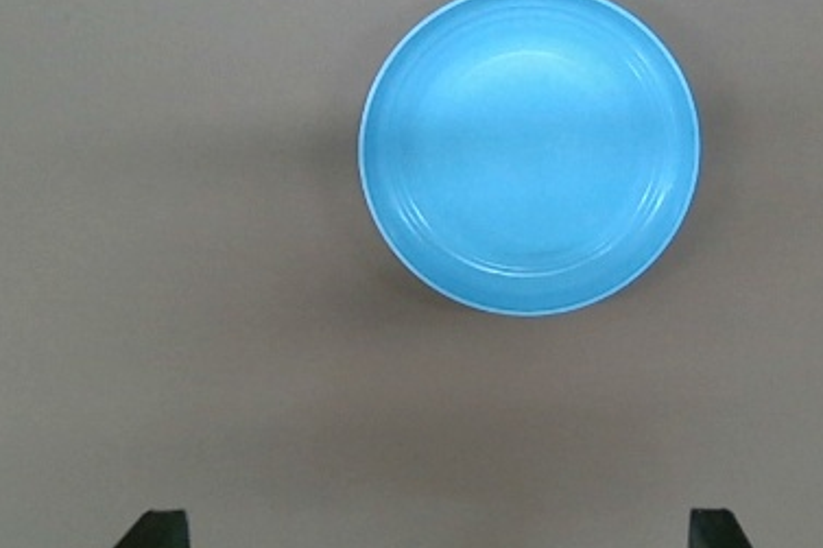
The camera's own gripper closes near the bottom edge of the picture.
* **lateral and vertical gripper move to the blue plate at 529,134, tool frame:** Right by 3.0cm / up by 7.6cm.
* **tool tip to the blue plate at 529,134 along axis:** 35.3cm.
